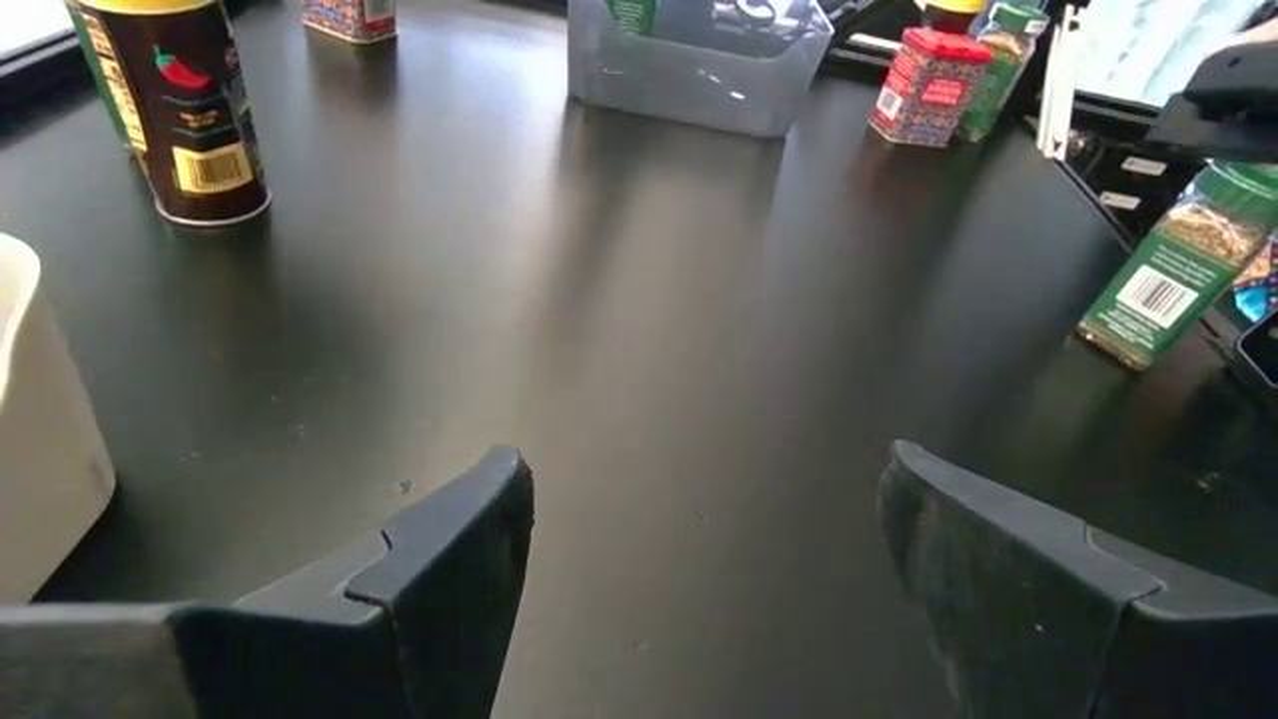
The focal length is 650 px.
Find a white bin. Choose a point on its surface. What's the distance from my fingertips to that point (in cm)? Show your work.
Where the fingertips would meet: pixel (704, 484), depth ≈ 11.0 cm
White bin: pixel (715, 72), depth ≈ 54.5 cm
Forward = object depth - fingertip depth = 54.5 - 11.0 = 43.5 cm
Right of the fingertips ≈ 5.0 cm
Down from the fingertips ≈ -27.1 cm
Straight-line distance = √(forward² + right² + down²) = √(43.5² + 5.0² + (-27.1)²) = 51.5 cm
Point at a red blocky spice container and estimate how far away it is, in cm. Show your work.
Pixel: (939, 66)
Opposite edges: (890, 72), (965, 104)
Size in the image = √((965 - 890)² + (104 - 72)²) = 82 px
True size ≈ 8.0 cm
Distance from the camera = focal length × true size / size in the image = 650 × 8.0 / 82 = 63.4 cm
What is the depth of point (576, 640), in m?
0.227
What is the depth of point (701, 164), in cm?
53.3
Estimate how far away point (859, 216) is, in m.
0.512
